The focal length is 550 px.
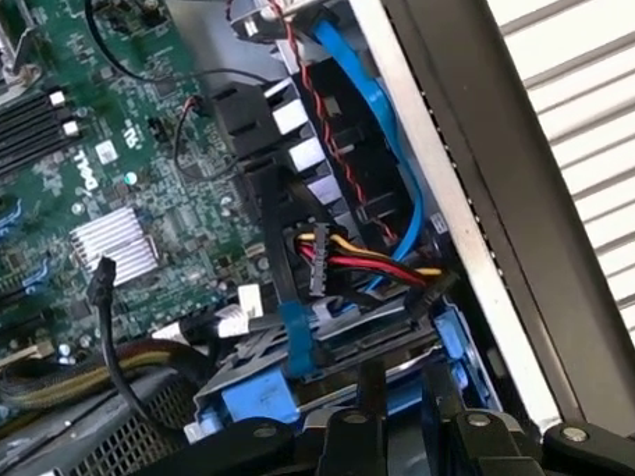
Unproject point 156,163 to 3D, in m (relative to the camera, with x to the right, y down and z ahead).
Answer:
(-0.105, -0.049, 0.370)

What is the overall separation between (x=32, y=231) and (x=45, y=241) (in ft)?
0.04

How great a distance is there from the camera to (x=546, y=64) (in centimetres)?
35.9

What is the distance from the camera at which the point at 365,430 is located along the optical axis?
0.338 feet

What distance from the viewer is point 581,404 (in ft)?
0.65

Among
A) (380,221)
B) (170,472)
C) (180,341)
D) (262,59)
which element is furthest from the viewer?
(262,59)

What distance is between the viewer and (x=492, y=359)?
8.22 inches

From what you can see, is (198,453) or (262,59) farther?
(262,59)

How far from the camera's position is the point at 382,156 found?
0.876 feet

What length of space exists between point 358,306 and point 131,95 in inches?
8.72

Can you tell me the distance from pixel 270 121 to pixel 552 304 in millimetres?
162

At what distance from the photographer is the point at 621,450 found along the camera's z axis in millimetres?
94

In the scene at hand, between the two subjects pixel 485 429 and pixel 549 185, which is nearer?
pixel 485 429

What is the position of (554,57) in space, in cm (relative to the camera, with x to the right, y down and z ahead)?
(16.2, -12.3, 35.9)

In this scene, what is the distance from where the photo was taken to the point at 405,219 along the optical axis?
26.5 centimetres

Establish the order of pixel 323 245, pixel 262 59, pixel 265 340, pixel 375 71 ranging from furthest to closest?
pixel 262 59 > pixel 265 340 > pixel 375 71 > pixel 323 245

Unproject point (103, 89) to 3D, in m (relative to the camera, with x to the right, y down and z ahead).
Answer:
(-0.140, -0.098, 0.371)

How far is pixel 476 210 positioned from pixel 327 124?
3.92 inches

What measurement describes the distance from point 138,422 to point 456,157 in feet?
0.70

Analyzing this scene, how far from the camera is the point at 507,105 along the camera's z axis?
0.19 metres

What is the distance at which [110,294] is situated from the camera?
311 mm

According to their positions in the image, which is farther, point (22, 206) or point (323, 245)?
point (22, 206)

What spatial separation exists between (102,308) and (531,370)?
8.64 inches
